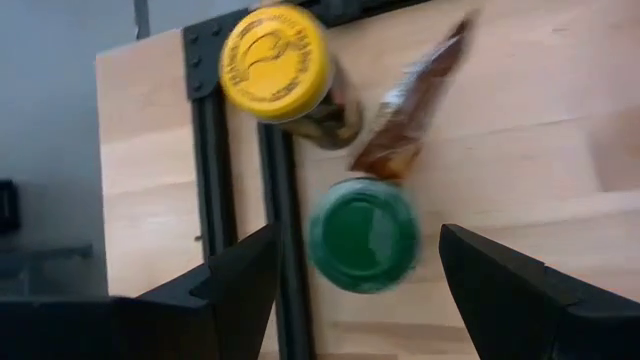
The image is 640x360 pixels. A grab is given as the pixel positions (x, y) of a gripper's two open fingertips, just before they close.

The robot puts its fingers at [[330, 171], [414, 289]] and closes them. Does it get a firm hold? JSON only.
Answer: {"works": true}

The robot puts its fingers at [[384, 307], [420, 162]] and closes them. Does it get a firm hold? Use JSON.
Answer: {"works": true}

